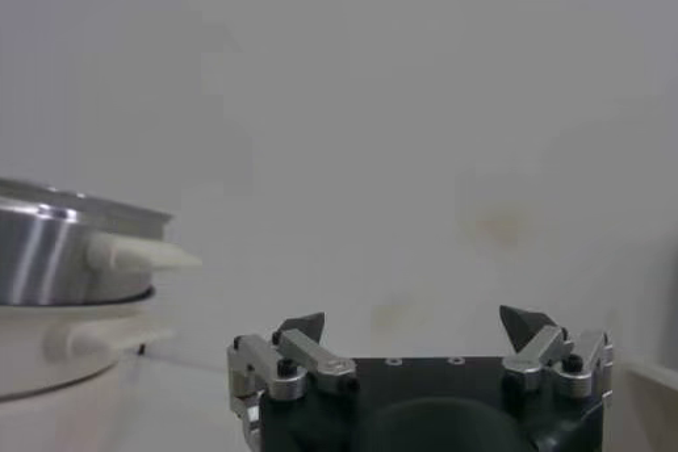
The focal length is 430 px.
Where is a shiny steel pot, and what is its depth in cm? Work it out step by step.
Pixel: (68, 247)
Edges: (84, 195), (84, 304)
Span in the image = 304 - 195 = 109 px
Actual span ≈ 7.5 cm
Depth = focal length · actual span / span in the image = 430 · 7.5 / 109 = 29.6 cm
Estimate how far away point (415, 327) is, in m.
0.724
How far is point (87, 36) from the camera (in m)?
0.751
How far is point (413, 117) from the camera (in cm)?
75.8
